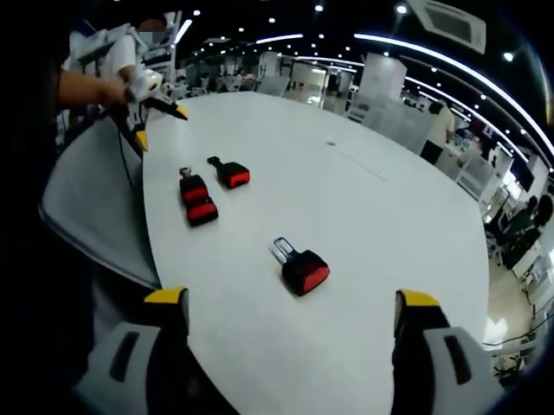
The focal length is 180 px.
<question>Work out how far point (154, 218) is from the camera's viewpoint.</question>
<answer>approximately 27.7 cm</answer>
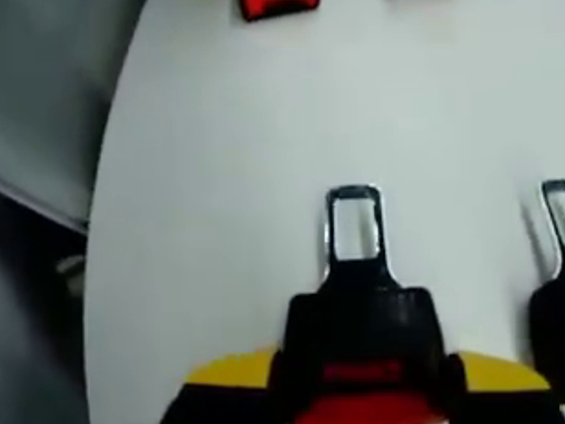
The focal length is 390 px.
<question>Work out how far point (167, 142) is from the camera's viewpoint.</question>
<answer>approximately 19.3 cm</answer>
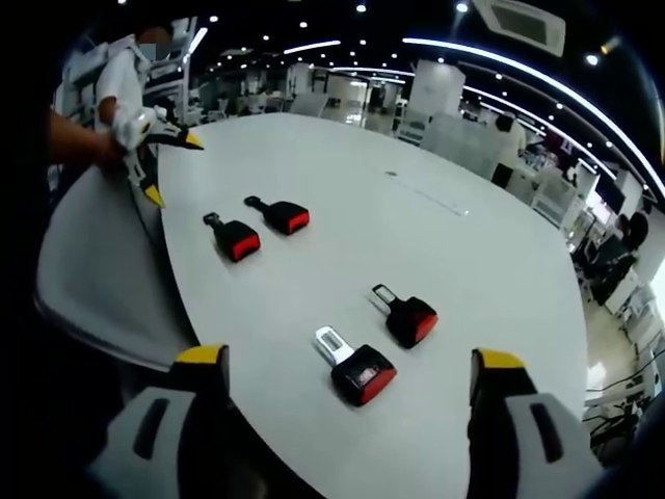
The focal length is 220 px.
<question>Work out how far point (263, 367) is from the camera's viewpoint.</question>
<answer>approximately 19.1 cm</answer>
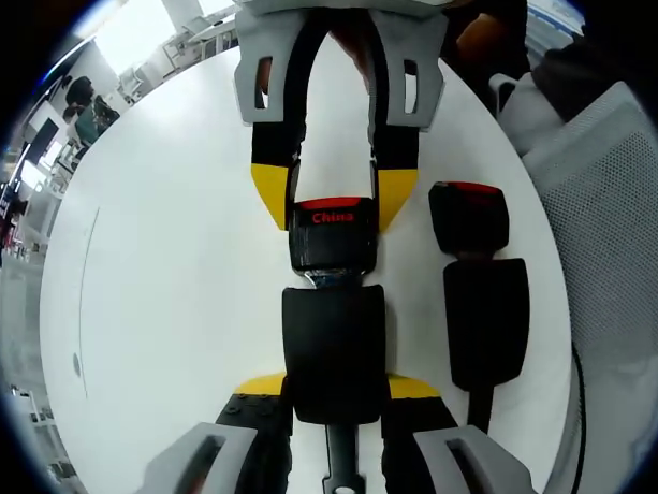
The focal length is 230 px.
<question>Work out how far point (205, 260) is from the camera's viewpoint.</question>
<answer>approximately 15.5 cm</answer>
